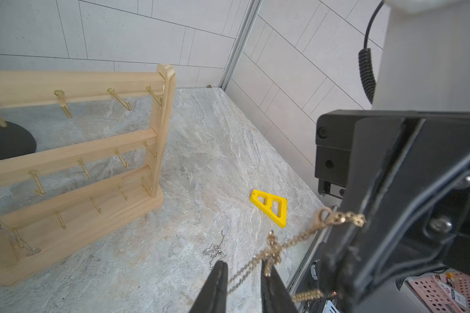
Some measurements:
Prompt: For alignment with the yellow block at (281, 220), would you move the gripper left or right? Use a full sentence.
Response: In this image, the yellow block at (281, 220) sits on the gripper's right.

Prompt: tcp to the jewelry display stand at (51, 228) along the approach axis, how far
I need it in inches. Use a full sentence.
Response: The along-axis distance from the fingertips to the jewelry display stand at (51, 228) works out to 5.6 inches.

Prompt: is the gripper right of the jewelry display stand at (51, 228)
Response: yes

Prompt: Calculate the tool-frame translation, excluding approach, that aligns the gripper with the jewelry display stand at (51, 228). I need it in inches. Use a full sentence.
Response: In the gripper's own frame, pointing the fingers straight at the jewelry display stand at (51, 228) calls for a shift of 12.0 inches left and 4.7 inches down.

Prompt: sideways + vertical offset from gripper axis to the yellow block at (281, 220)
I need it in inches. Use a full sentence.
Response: To center the yellow block at (281, 220) on the tool axis, the gripper moves 4.1 inches right and 10.8 inches down.

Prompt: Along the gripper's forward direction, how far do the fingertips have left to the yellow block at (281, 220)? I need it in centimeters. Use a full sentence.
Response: Depth-wise, along the approach, the yellow block at (281, 220) lies in front of the fingers by 32.4 centimeters.

